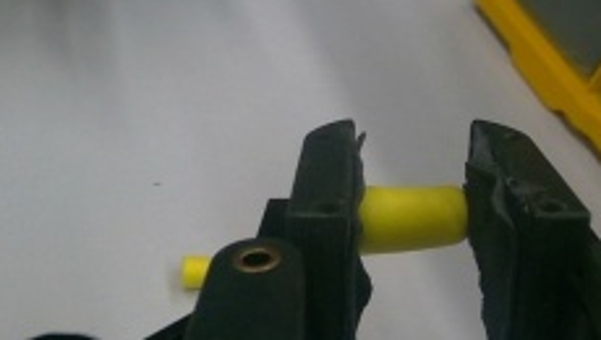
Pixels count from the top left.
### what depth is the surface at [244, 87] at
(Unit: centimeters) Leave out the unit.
31.4

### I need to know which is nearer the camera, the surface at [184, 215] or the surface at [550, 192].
surface at [550, 192]

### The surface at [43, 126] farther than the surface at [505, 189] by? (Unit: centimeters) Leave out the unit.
19.4

